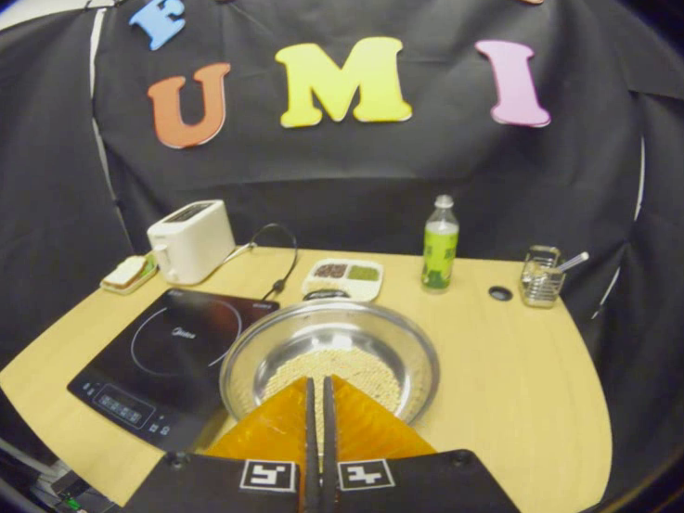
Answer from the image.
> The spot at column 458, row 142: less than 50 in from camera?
yes
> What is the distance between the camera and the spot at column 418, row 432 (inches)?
Roughly 12 in.
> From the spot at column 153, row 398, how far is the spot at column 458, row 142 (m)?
Approximately 0.90 m.
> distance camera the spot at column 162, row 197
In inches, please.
Close to 36 in.
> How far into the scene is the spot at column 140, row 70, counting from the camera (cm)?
Somewhere near 66 cm.
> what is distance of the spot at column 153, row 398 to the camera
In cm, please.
About 30 cm.
